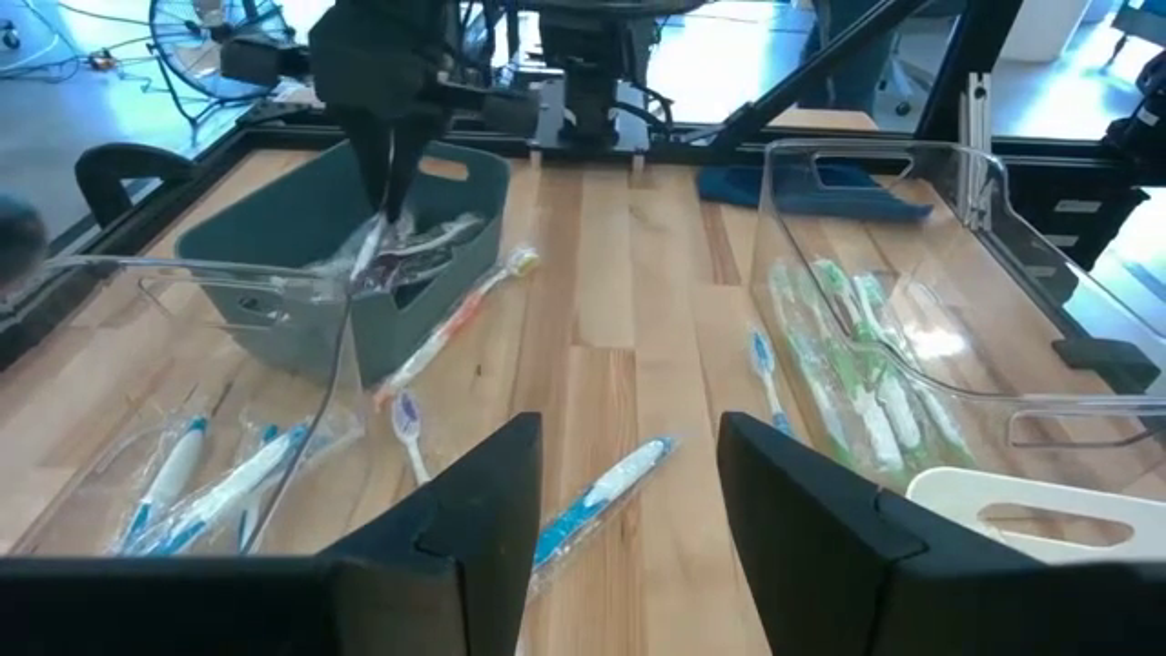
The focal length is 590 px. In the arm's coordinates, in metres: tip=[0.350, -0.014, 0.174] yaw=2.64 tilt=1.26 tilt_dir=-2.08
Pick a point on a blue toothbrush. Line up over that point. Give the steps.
Blue toothbrush: at (598, 505)
Where the gripper would land: below the image
Offset right in the image ≈ -0.002 m
Offset up in the image ≈ 0.114 m
Image right, in the arm's axes = (cos(yaw), sin(yaw)) = (cos(2.64), sin(2.64)) = (-0.877, 0.481)
Image up, in the arm's axes = (-sin(yaw), cos(yaw)) = (-0.481, -0.877)
Move = offset right × image right + offset up × image up = -0.002 × (-0.877, 0.481) + 0.114 × (-0.481, -0.877) = (-0.053, -0.101) m
Goal = tip + move = (0.350, -0.014) + (-0.053, -0.101) = (0.297, -0.115) m
Length of the move = √((-0.053)² + (-0.101)²) = 0.114 m
Lined up before moving (within 0.02 m)? 0.114 ≥ 0.02, so no
